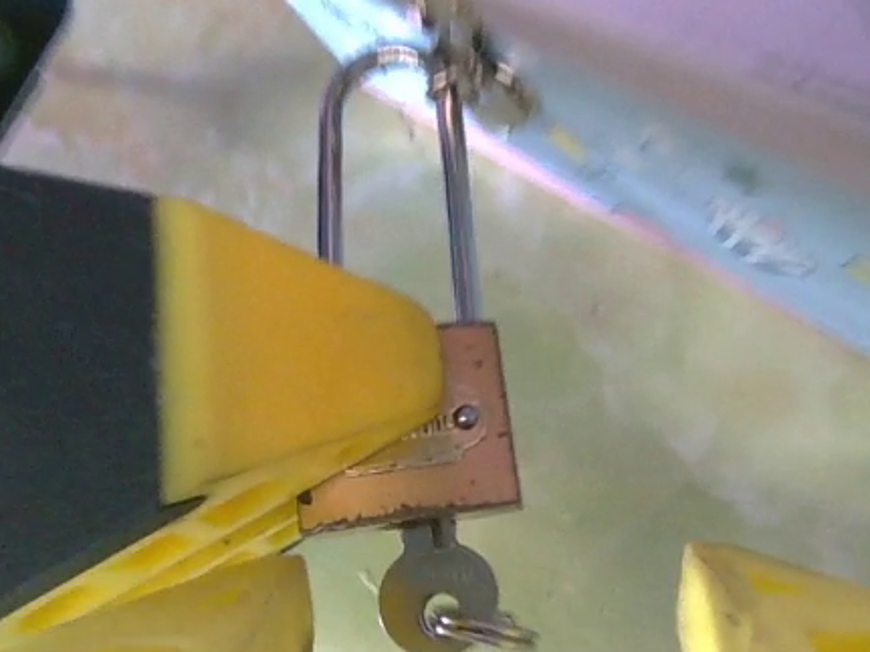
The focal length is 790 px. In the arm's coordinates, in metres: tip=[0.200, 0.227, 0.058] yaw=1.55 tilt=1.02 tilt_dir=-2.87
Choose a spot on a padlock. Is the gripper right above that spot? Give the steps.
Padlock: pixel (449, 469)
Spot straight below the gripper: (616, 624)
Offset right in the image ≈ -0.006 m
Offset up in the image ≈ 0.016 m
Image right, in the arm's axes = (cos(yaw), sin(yaw)) = (cos(1.55), sin(1.55)) = (0.021, 1.000)
Image up, in the arm's axes = (-sin(yaw), cos(yaw)) = (-1.000, 0.021)
Move = offset right * image right + offset up * image up = -0.006 * (0.021, 1.000) + 0.016 * (-1.000, 0.021) = (-0.016, -0.006) m
Goal = tip + move = (0.200, 0.227) + (-0.016, -0.006) = (0.184, 0.221) m
Distance to move = sqrt((-0.016)^2 + (-0.006)^2) = 0.017 m
Lined up (within 0.02 m)? 0.017 < 0.02, so yes
